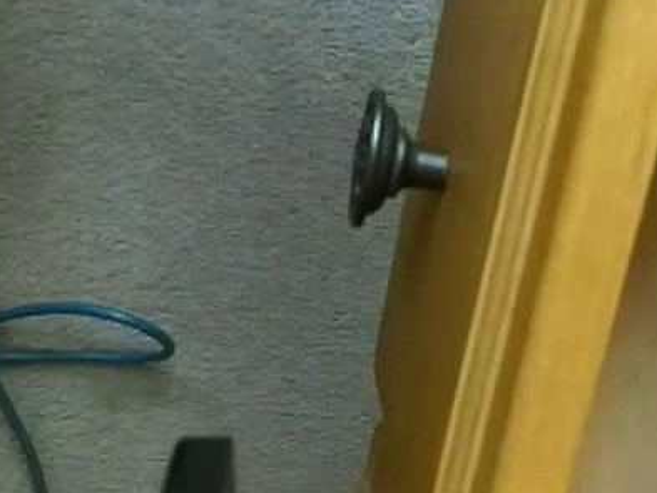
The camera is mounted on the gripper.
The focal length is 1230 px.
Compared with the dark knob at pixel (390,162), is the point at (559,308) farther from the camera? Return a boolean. false
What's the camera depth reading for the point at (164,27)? 86.6 centimeters
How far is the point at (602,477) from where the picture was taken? 35.3 centimeters
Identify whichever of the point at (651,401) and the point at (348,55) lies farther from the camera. the point at (348,55)
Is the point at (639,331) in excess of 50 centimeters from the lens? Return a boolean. false
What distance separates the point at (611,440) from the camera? 34.9 centimeters
